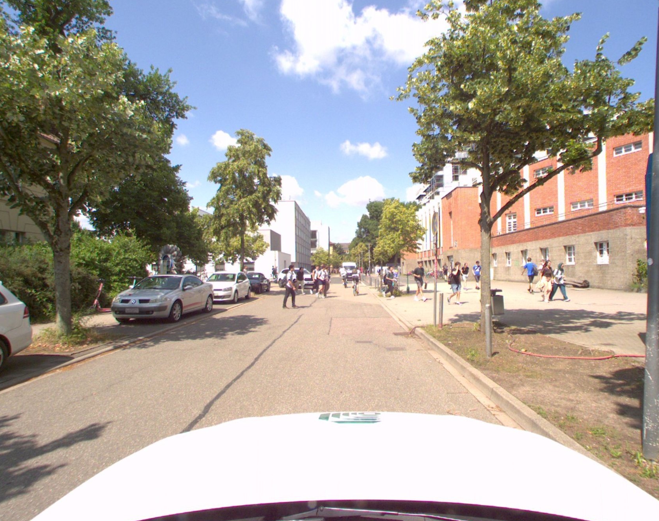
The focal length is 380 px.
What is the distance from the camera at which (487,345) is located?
6.78 m

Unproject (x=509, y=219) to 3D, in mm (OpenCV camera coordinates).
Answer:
(17237, -3864, 35612)

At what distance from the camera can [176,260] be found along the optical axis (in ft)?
83.8

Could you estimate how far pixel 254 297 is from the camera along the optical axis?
2132 cm

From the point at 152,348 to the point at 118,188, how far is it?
4443 mm

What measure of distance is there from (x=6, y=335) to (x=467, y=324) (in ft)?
31.4

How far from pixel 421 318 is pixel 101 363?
8.54 m

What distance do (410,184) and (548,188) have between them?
27.7 meters

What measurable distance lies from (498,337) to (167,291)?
29.7 ft

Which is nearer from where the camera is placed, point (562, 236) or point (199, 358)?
point (199, 358)

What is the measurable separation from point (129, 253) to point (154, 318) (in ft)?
25.2

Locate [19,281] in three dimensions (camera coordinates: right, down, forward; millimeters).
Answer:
(-8630, 596, 11012)

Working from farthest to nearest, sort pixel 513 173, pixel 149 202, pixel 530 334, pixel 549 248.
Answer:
1. pixel 149 202
2. pixel 549 248
3. pixel 513 173
4. pixel 530 334

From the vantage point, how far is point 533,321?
982cm

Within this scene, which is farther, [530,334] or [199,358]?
[530,334]

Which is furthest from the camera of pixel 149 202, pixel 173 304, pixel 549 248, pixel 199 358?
pixel 149 202

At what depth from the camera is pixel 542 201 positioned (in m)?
31.7

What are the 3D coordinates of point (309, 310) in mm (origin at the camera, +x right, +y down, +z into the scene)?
(-735, 1934, 14831)

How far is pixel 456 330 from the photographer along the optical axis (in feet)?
29.1

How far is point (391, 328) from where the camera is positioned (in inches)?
403

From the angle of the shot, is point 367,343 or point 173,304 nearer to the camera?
point 367,343

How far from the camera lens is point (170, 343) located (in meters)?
8.52

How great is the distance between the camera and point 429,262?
195ft
